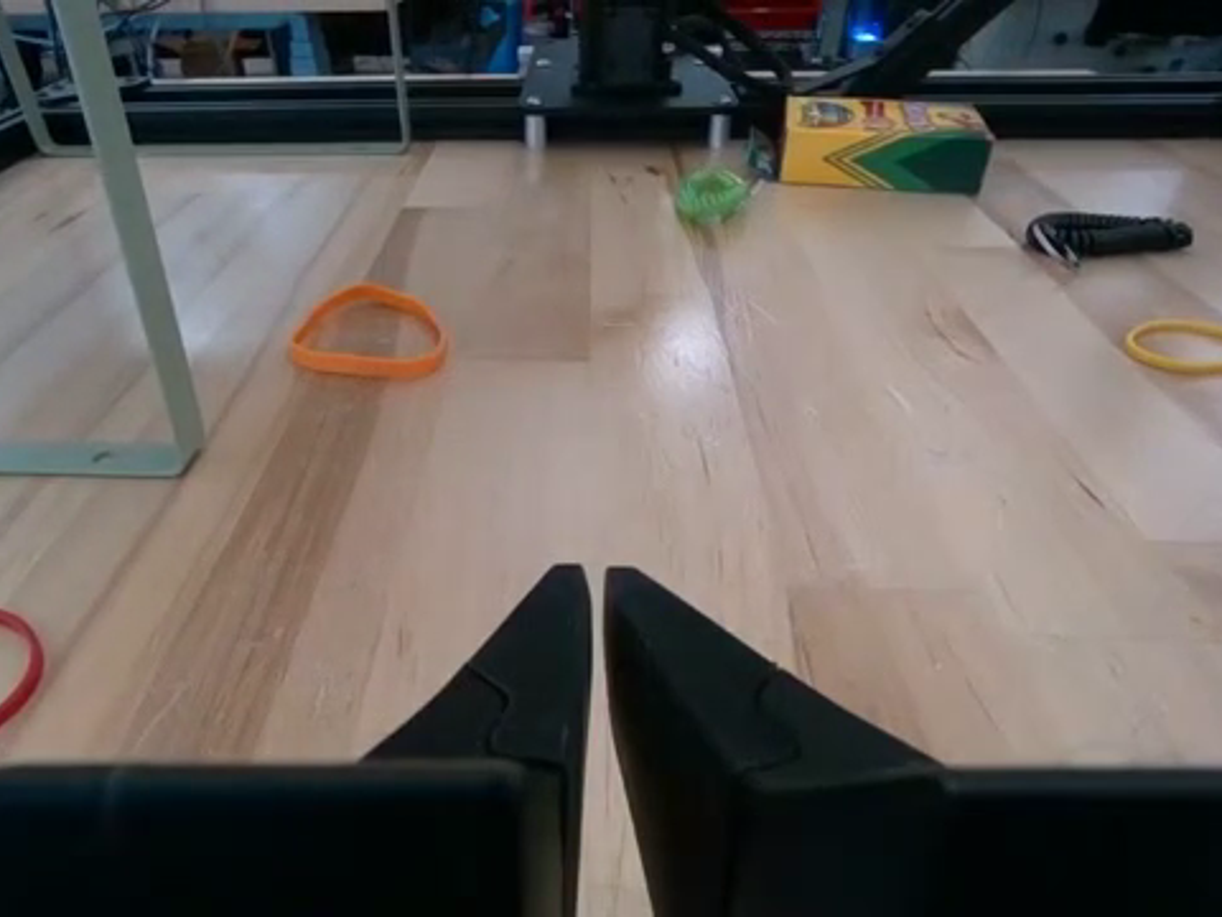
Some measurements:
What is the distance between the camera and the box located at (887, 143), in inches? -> 15.8 in
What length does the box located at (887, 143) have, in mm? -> 96 mm
